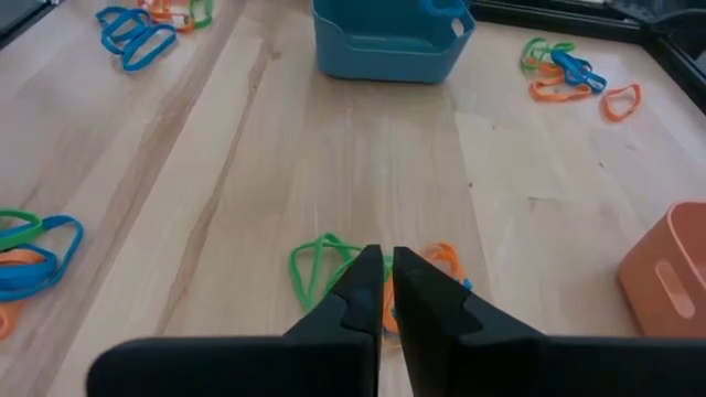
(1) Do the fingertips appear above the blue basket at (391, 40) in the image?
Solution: No
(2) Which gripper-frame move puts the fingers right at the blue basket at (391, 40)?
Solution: Right 1.2 inches; up 3.3 inches; forward 13.6 inches
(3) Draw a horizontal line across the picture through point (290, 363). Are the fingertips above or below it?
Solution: Above
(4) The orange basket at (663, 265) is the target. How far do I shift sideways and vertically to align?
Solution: Right 6.6 inches; down 2.1 inches
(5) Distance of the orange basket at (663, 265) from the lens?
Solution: 8.1 inches
